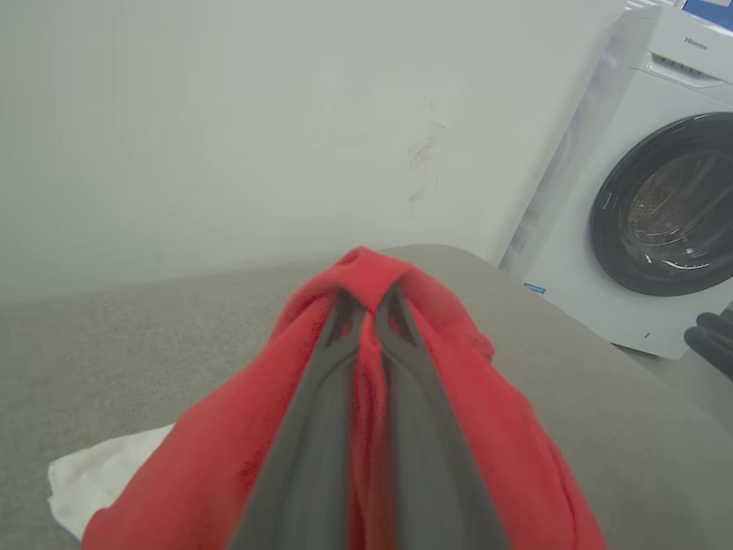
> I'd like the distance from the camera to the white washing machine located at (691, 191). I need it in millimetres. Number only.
1149
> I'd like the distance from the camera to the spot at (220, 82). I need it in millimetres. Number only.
441
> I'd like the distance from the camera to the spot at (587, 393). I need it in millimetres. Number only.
384
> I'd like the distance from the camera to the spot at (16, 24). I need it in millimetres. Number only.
316
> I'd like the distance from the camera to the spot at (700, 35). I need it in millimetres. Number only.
798
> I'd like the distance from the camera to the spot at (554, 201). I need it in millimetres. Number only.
1144
